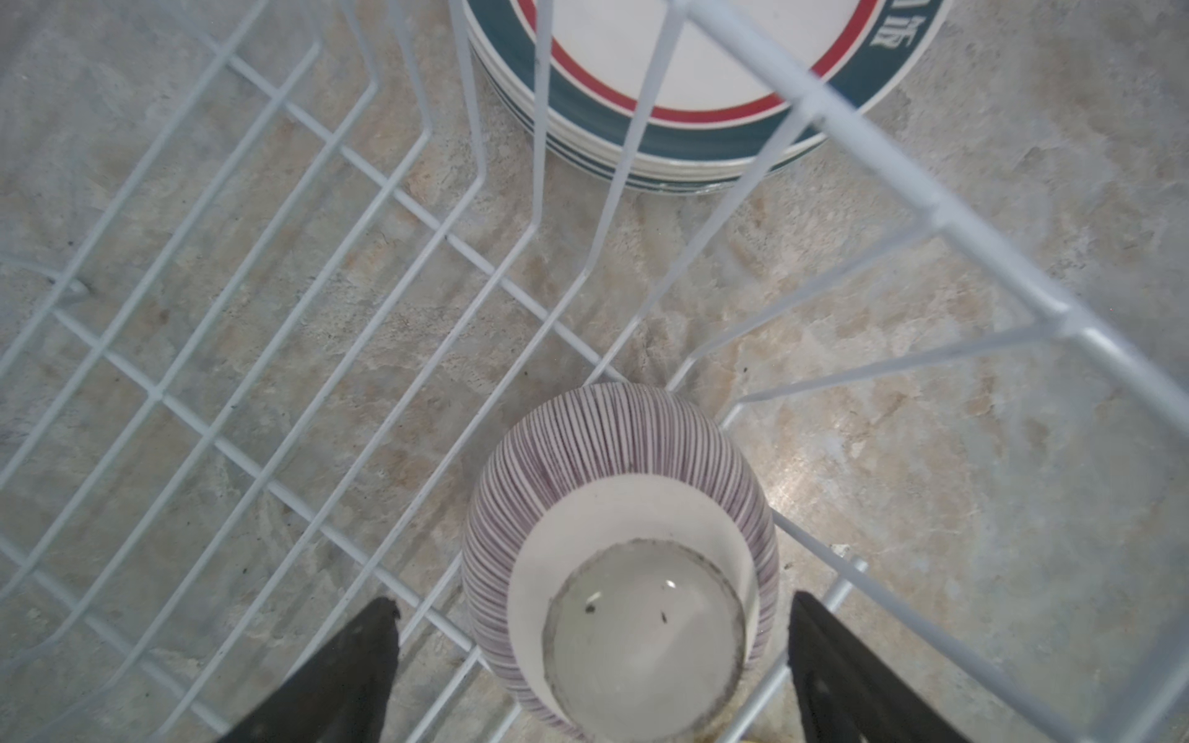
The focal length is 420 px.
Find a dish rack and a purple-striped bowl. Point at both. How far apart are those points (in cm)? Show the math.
Dish rack: at (1067, 323), depth ≈ 6.5 cm
Purple-striped bowl: at (617, 450), depth ≈ 11.8 cm
Difference in the image plane ≈ 7.2 cm
Depth difference = 11.8 - 6.5 = 5.3 cm
Straight-line distance = √(difference in the image plane² + depth difference²) = √(7.2² + 5.3²) = 8.9 cm
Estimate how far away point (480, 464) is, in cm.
18.2
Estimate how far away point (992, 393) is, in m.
0.182
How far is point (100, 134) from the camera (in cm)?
17.9
